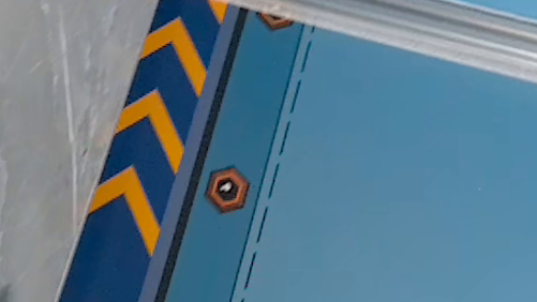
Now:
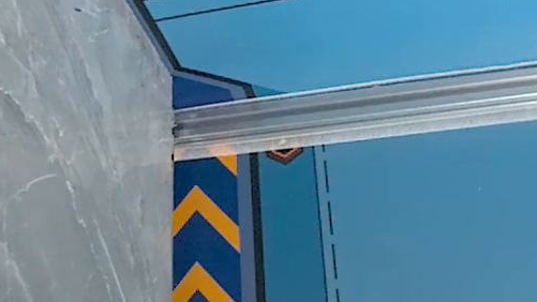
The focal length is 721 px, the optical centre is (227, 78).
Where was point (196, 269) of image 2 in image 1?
[153, 96]
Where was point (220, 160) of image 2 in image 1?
[209, 2]
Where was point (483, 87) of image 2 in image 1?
[489, 29]
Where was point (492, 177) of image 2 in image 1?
[463, 117]
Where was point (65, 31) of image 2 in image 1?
out of view
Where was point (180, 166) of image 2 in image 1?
out of view
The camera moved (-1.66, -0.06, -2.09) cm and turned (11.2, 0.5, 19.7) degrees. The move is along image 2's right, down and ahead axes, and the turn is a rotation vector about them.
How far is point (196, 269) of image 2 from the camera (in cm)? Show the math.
In image 1: (153, 96)
Lens distortion: small, but non-square pixels can throw off triangulation
Depth by eye ≈ 79.0 cm
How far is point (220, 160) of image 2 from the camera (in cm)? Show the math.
In image 1: (209, 2)
Lens distortion: small, but non-square pixels can throw off triangulation
Depth by eye ≈ 83.9 cm
